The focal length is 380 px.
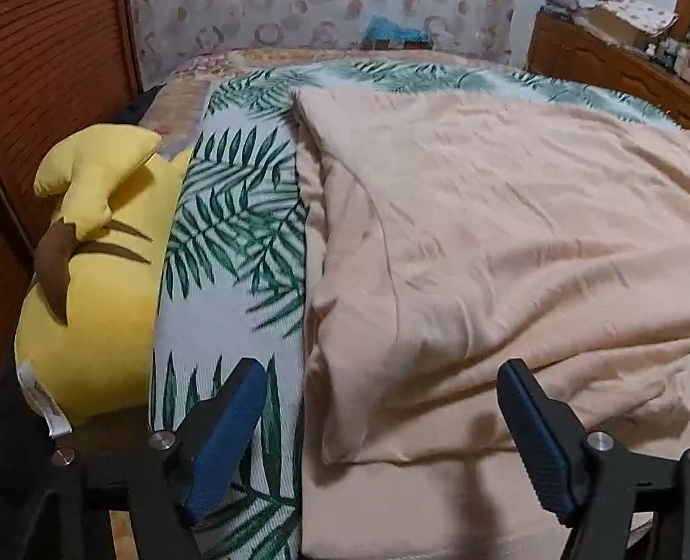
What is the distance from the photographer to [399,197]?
19.7 centimetres

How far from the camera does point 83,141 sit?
0.36 meters

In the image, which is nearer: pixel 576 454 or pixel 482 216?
pixel 576 454

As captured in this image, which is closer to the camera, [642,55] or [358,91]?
[358,91]

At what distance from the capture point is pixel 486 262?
16.0cm

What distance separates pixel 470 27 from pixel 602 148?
2022mm

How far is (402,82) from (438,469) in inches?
14.26

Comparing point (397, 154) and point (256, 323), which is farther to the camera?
point (397, 154)

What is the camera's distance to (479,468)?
0.12 meters

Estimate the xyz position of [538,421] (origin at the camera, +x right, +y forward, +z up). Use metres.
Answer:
(0.047, 0.080, -0.036)

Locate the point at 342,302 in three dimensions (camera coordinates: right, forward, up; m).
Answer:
(-0.001, 0.133, -0.008)

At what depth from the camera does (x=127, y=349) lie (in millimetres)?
273

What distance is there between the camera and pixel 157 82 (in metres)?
1.78

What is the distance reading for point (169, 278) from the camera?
0.18 meters

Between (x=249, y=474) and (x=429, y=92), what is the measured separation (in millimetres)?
336

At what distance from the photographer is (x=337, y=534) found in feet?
0.33

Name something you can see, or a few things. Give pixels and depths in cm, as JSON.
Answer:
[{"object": "peach garment", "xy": [513, 227], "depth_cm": 18.7}]

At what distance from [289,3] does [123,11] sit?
1103 mm
